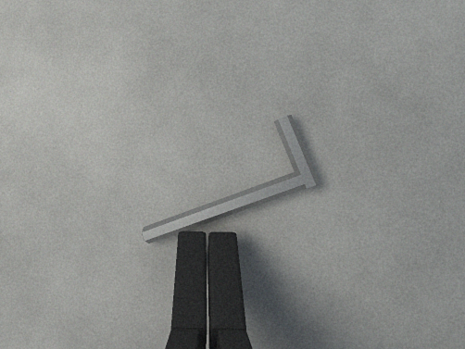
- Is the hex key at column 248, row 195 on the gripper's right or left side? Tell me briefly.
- Should be right.
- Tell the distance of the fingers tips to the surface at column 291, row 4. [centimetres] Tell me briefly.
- Close to 9 centimeters.
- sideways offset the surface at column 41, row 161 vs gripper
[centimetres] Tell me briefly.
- About 7 centimeters left.
